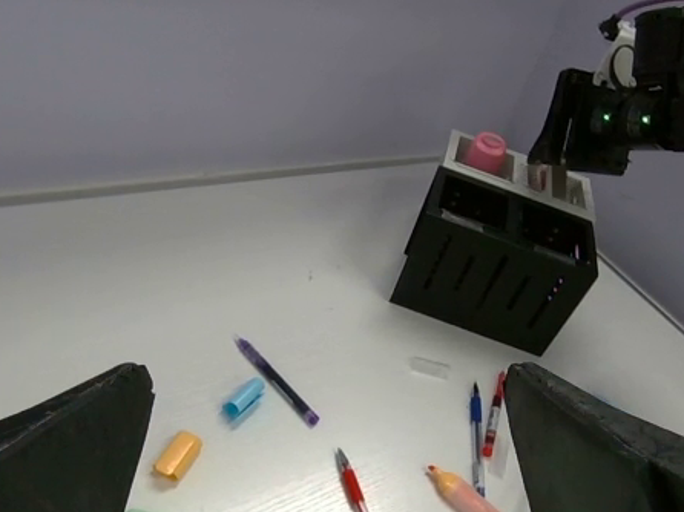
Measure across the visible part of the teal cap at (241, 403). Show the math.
Real span ~ 4.3 cm
Endpoints: (228, 417), (262, 382)
Span in the image = sqrt((262 - 228)**2 + (417 - 382)**2) = 49 px
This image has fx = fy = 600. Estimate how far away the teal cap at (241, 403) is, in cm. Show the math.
Distance from the camera = focal length * real span / span in the image = 600 * 4.3 / 49 = 52.7 cm
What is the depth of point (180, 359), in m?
0.550
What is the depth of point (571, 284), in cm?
61.3
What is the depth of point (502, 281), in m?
0.630
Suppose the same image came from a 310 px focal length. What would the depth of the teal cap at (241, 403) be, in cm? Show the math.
Distance from the camera = focal length * real span / span in the image = 310 * 4.3 / 49 = 27.2 cm
